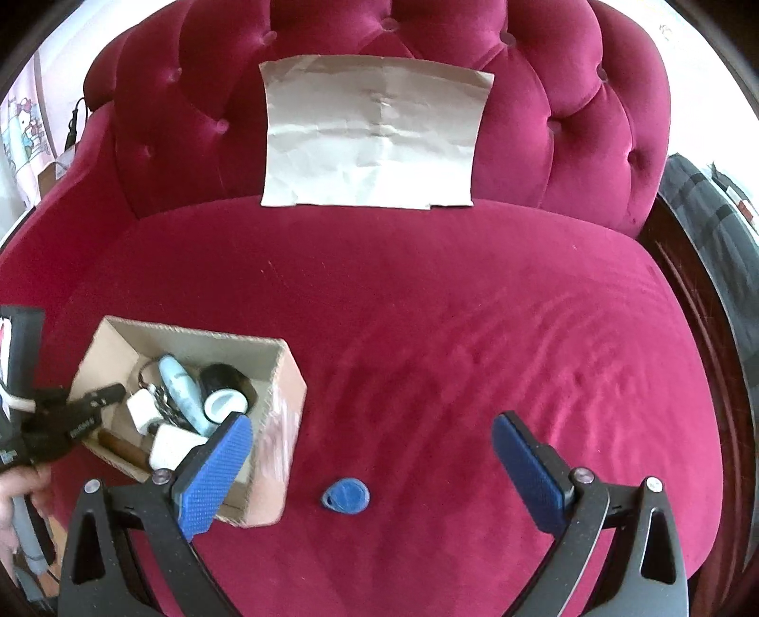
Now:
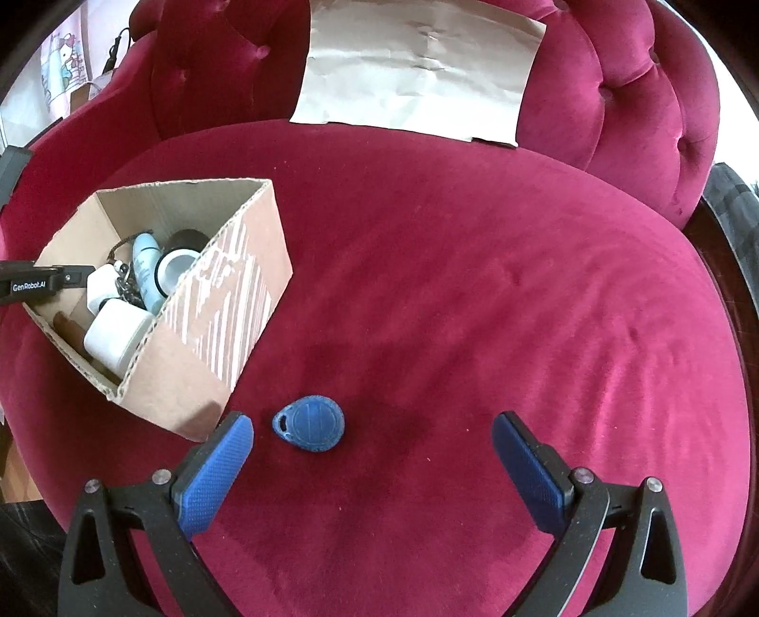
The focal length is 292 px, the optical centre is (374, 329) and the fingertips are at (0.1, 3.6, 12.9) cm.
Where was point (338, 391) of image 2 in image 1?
[360, 471]
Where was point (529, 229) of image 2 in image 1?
[487, 305]
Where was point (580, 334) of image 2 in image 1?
[530, 394]
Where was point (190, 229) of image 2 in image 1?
[218, 364]
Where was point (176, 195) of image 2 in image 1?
[200, 340]
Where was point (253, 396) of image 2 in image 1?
[303, 484]
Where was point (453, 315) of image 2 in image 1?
[431, 402]
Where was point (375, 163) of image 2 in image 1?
[349, 257]
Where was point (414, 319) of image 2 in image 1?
[402, 411]
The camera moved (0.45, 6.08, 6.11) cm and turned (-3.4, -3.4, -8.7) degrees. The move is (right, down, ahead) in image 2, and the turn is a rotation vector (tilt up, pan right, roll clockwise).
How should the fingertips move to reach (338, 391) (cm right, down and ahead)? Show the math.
In image 1: (360, 471)
Lens distortion: too large to triangulate
Depth by eye ≈ 14.1 cm
Right of the camera = (x - centre x) * depth / focal length = (338 - 374) * 14.1 / 292 = -1.7 cm
Down from the camera = (y - centre y) * depth / focal length = (391 - 329) * 14.1 / 292 = 3.0 cm
Offset = (right, down, depth) - fingertips = (-1.7, 3.0, 14.1) - (0.1, 3.6, 12.9) = (-1.8, -0.6, 1.2) cm
Between the fingers? maybe
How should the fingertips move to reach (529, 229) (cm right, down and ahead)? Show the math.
In image 1: (487, 305)
Lens distortion: too large to triangulate
Depth by eye ≈ 20.4 cm
Right of the camera ≈ 12.7 cm
Down from the camera ≈ -8.2 cm
Offset = (right, down, depth) - fingertips = (12.7, -8.2, 20.4) - (0.1, 3.6, 12.9) = (12.6, -11.8, 7.5) cm
Between the fingers? no
